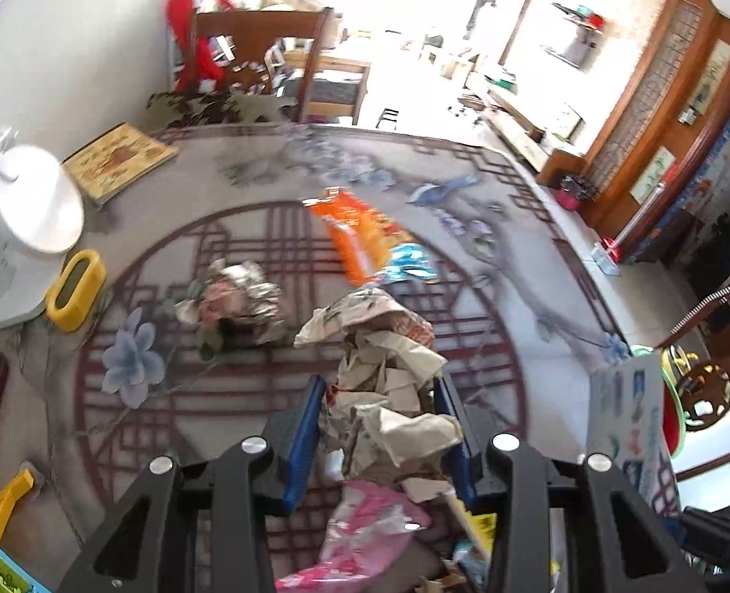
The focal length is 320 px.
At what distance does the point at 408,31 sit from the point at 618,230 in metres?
4.458

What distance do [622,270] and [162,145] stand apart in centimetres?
269.9

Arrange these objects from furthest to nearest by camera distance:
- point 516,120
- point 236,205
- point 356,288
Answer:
point 516,120
point 236,205
point 356,288

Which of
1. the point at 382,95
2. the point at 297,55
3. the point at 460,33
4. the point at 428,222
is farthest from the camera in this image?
the point at 460,33

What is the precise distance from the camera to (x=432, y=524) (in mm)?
201

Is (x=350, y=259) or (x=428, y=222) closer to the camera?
(x=350, y=259)

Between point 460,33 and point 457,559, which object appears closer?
point 457,559

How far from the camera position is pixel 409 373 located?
10.1 centimetres

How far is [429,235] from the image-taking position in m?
0.394

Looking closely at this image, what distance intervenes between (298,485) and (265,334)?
0.605ft

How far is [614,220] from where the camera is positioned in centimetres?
189.2

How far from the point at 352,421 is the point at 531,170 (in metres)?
2.967

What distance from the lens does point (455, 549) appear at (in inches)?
7.43

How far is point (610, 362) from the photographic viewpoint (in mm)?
330

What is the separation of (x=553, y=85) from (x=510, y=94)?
1.877ft

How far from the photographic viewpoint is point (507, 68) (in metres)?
2.891

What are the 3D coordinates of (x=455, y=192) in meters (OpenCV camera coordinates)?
(0.139, -0.162, 0.471)

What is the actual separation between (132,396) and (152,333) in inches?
2.42

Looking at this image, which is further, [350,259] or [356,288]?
[356,288]

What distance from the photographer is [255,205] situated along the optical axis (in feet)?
1.209

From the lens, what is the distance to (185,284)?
286mm

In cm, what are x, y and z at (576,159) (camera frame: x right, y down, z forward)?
(172.8, -115.2, 208.9)

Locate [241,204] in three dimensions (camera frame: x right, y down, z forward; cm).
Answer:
(-15.1, -11.1, 36.4)
